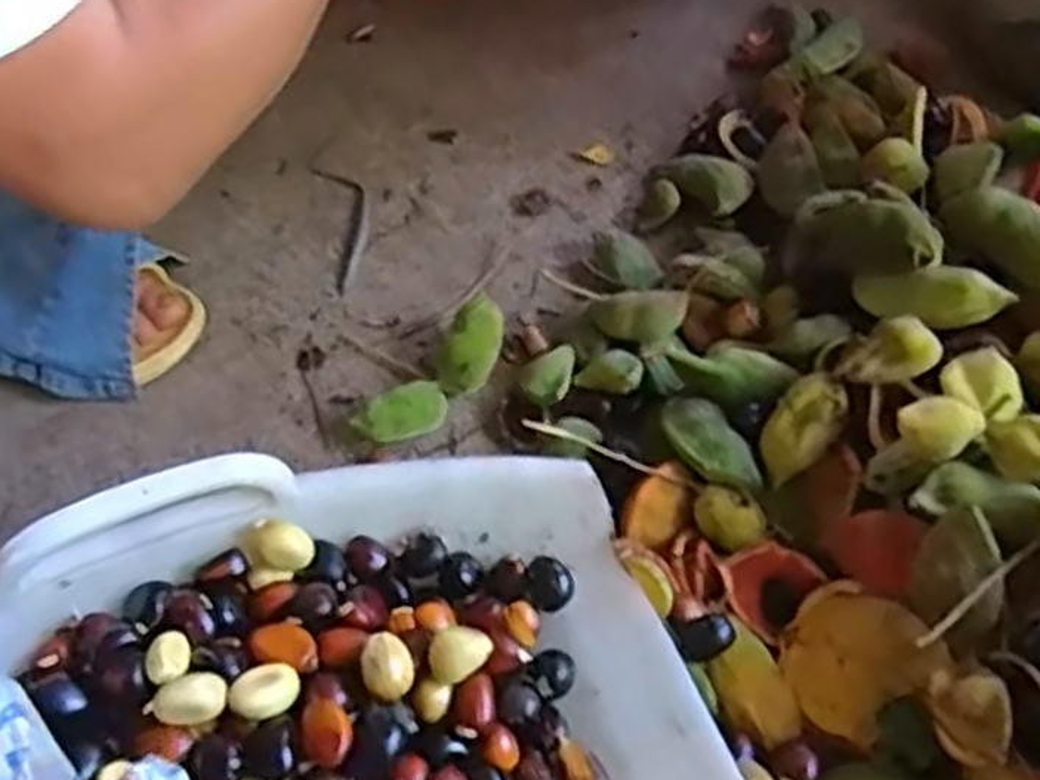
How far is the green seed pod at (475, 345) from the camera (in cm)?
70.5
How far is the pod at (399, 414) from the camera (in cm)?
69.3
